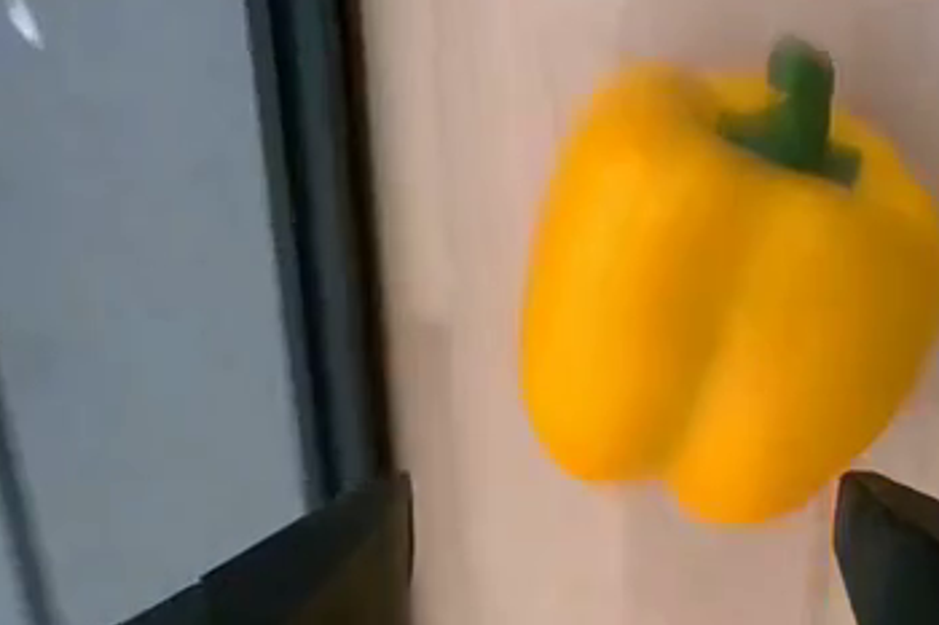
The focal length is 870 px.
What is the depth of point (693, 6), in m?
0.185
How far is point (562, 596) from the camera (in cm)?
24.3
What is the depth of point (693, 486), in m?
0.159
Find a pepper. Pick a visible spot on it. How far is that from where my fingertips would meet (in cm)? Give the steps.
Where the fingertips would meet: at (637, 523), depth ≈ 11.0 cm
Pepper: at (733, 296), depth ≈ 13.4 cm
Ahead = object depth - fingertip depth = 13.4 - 11.0 = 2.4 cm
Right of the fingertips ≈ 1.7 cm
Down from the fingertips ≈ -3.1 cm
Straight-line distance = √(ahead² + right² + down²) = √(2.4² + 1.7² + (-3.1)²) = 4.3 cm
